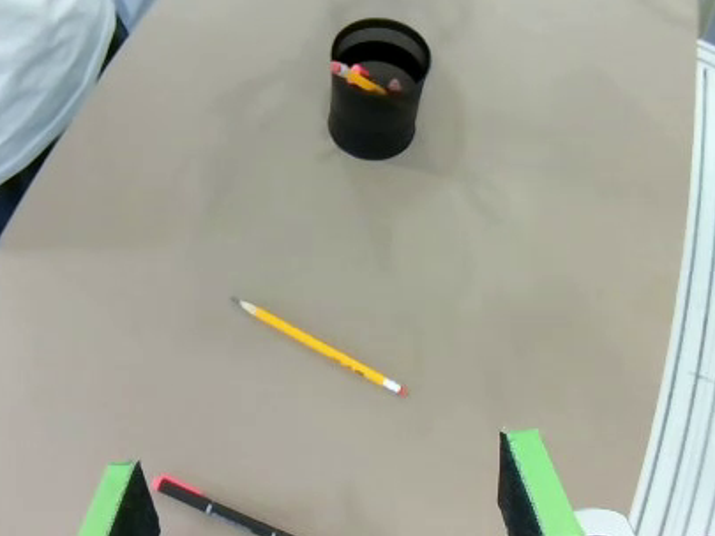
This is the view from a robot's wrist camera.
Estimate the distance between the camera and point (371, 438). Use meters.
0.487 m
Point (249, 505) — depth in meters?
0.461 m
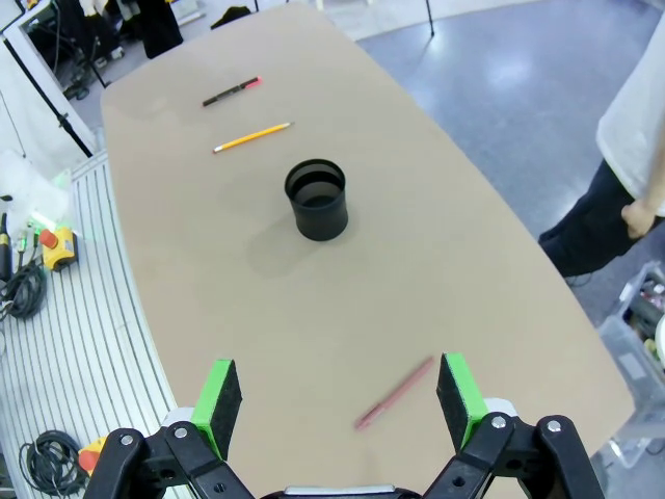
Estimate the distance between the camera and point (495, 147). Use meters.
1.759 m
Point (628, 344) — depth in meters?
1.164 m
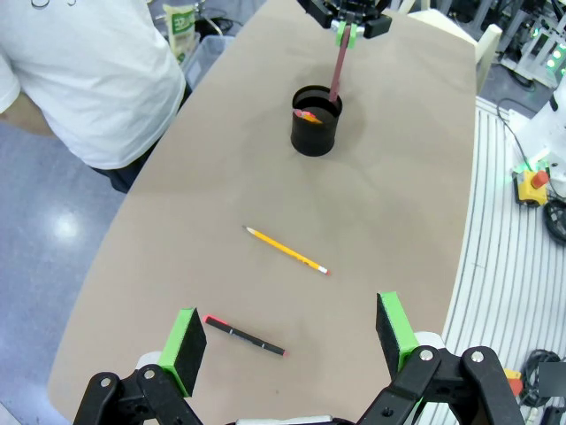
Estimate the distance between the camera and point (491, 59). Use meters.
0.945 m
Point (12, 150) — depth in meters?
1.712 m
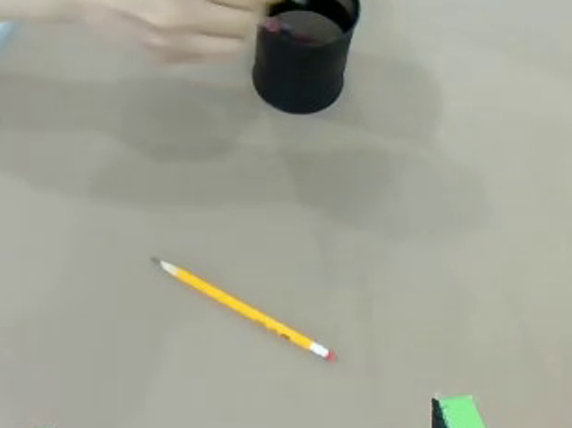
Estimate the distance between the camera and point (307, 93). Use meters.
0.555 m
Point (482, 314) — depth in meters?
0.521 m
